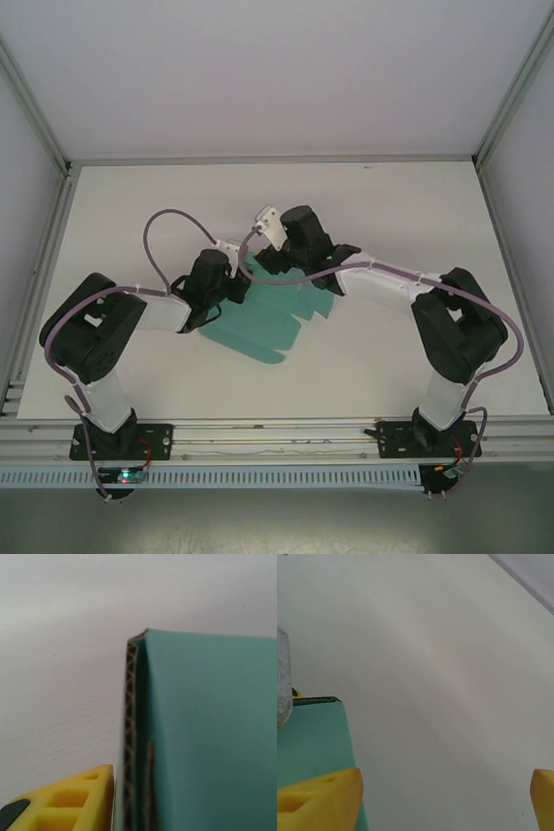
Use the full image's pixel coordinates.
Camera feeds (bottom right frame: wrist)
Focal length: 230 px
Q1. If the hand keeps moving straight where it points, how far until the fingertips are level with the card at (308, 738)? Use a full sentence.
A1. In the pointing direction, the distance still to close between the jaws and the card at (308, 738) is 1.2 cm.

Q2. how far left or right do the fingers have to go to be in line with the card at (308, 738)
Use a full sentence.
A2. The sideways correction needed to align the end effector with the card at (308, 738) is 6.3 cm to the left.

